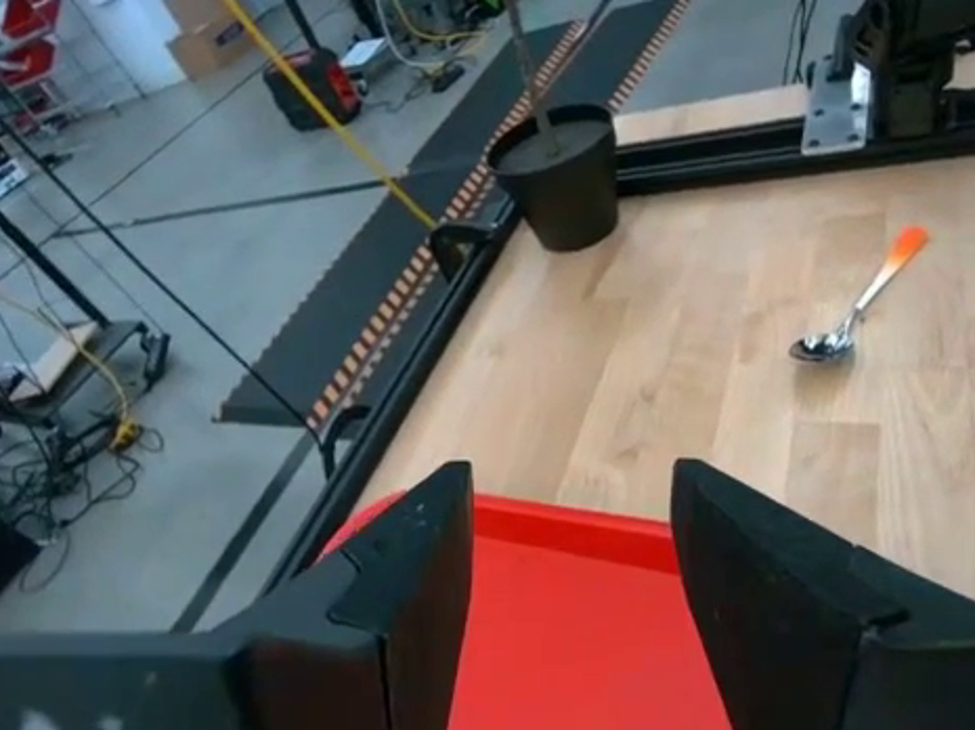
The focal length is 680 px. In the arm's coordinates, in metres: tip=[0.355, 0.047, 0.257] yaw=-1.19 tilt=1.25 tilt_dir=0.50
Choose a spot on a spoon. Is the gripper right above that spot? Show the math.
Spoon: at (822, 347)
Where the gripper would land: below the image
Offset right in the image: about 0.121 m
Offset up in the image: about 0.283 m
Image right, in the arm's axes = (cos(yaw), sin(yaw)) = (cos(-1.19), sin(-1.19)) = (0.372, -0.928)
Image up, in the arm's axes = (-sin(yaw), cos(yaw)) = (0.928, 0.372)
Move = offset right * image right + offset up * image up = 0.121 * (0.372, -0.928) + 0.283 * (0.928, 0.372) = (0.308, -0.007) m
Goal = tip + move = (0.355, 0.047) + (0.308, -0.007) = (0.663, 0.040) m
Length of the move = sqrt(0.308^2 + (-0.007)^2) = 0.308 m
Lined up (within 0.02 m)? 0.308 >= 0.02, so no
